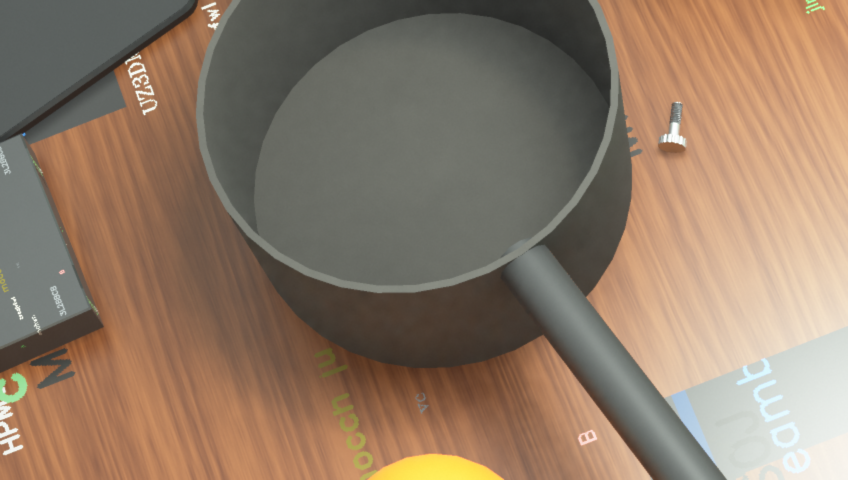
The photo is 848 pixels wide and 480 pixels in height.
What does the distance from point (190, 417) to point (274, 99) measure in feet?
0.469

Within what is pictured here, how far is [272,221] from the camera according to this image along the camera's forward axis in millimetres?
1306

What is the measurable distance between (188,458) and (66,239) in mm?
111

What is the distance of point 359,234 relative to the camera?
4.259 ft

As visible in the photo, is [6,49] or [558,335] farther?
[6,49]

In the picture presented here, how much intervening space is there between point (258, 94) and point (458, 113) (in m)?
0.086

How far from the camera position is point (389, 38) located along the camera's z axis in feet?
4.365

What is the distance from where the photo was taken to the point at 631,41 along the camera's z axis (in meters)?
1.318

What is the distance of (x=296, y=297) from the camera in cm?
124.7

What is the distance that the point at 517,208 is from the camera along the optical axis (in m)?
1.292

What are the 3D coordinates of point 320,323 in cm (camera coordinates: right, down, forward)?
(-4.3, 3.4, 126.5)

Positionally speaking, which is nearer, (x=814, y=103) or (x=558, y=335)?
(x=558, y=335)

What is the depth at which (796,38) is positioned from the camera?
130.7 centimetres

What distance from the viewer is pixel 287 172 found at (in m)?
1.314

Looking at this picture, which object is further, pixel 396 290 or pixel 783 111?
pixel 783 111

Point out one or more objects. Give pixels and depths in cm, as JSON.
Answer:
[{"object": "bolt", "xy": [673, 136], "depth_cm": 128.5}]

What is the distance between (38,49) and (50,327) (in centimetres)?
13.8

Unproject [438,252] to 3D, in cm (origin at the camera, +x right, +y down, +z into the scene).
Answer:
(0.6, 0.5, 129.0)
